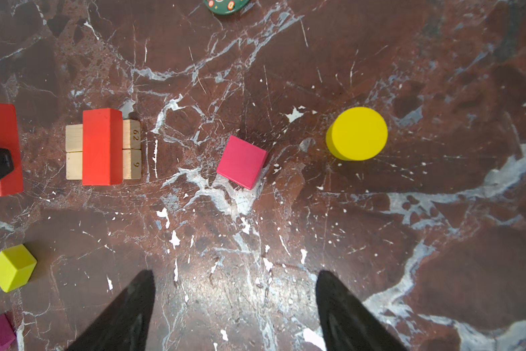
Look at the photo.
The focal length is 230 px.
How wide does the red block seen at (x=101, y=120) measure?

3.3 cm wide.

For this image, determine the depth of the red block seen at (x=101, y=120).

I'd estimate 19.0 cm.

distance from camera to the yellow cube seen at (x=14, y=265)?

Depth: 22.9 cm.

